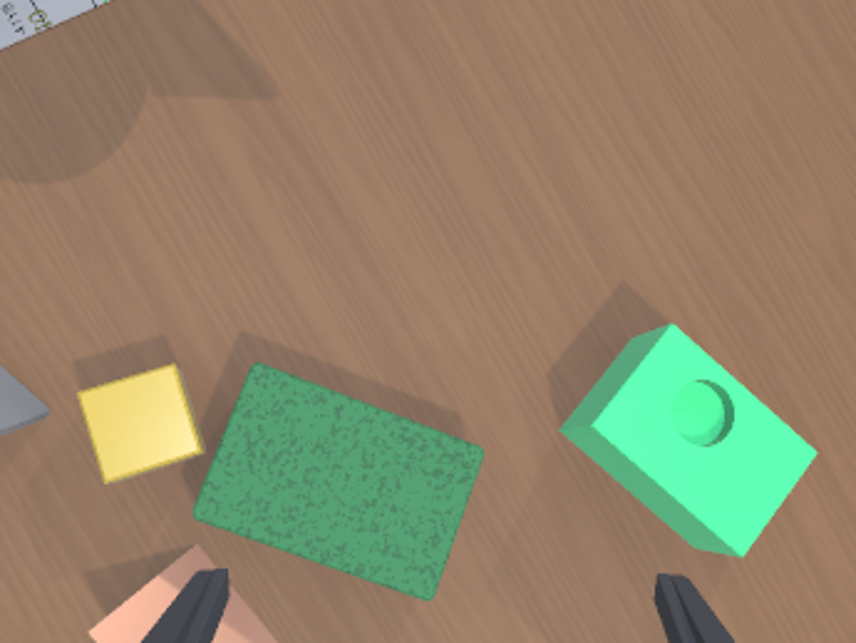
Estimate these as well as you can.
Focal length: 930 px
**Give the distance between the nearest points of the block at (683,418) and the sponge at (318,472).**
3.9 centimetres

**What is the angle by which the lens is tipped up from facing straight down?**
12°

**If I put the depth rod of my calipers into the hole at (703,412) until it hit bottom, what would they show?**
0.9 centimetres

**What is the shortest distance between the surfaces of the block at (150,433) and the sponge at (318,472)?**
0.5 centimetres

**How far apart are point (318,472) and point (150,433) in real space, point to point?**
6.2 centimetres

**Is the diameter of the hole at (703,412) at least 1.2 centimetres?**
yes

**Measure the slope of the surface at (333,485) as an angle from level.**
0°

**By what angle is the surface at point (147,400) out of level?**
0°

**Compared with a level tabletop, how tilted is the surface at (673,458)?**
0°

